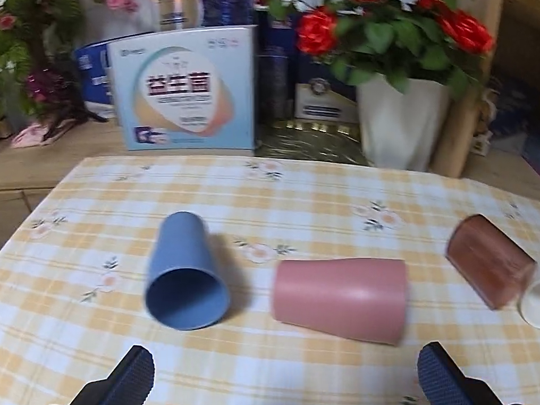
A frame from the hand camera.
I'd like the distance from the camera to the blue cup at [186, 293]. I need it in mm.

298

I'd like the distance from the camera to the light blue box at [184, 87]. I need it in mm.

515

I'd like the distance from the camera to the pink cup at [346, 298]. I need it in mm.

242

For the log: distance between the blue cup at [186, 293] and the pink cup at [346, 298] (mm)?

149

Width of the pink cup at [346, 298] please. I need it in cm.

6.3

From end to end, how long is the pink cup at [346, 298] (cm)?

10.4

